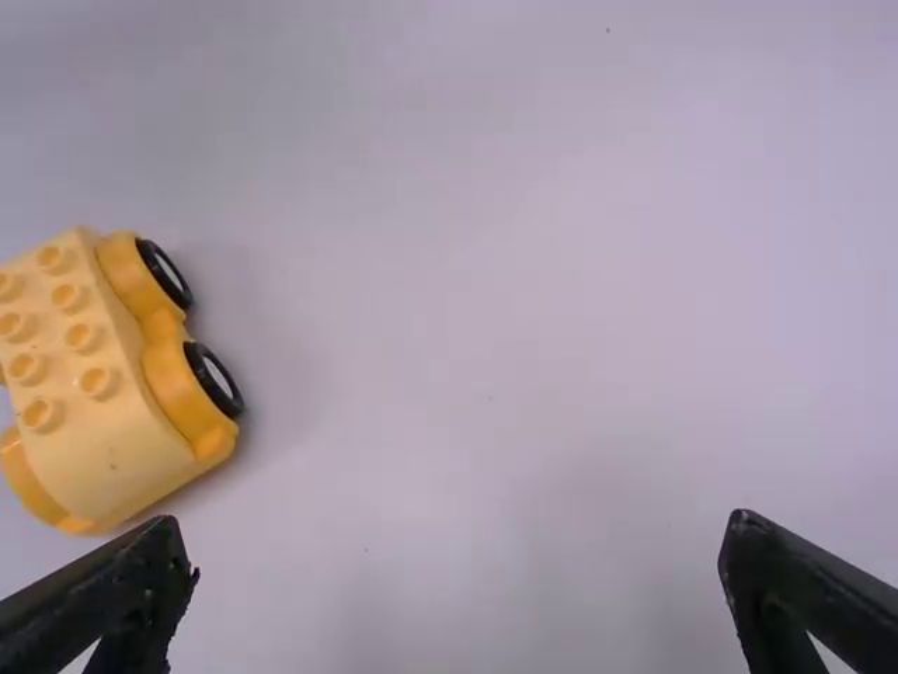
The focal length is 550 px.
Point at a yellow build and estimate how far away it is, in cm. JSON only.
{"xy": [126, 406], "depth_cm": 14.4}
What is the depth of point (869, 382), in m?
0.17
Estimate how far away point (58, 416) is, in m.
0.14
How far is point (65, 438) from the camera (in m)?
0.14
